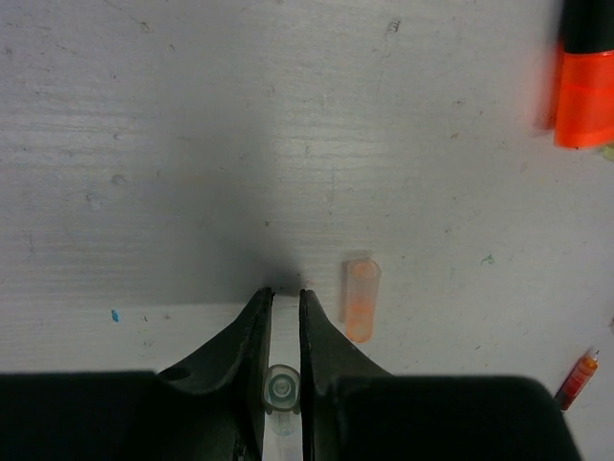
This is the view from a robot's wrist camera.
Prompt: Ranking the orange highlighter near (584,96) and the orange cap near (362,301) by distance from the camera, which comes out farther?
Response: The farther one is the orange cap.

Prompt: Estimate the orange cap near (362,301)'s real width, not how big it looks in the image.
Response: I'd put it at 1.2 cm.

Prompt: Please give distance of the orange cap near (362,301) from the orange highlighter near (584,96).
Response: Around 10.4 cm, point to point.

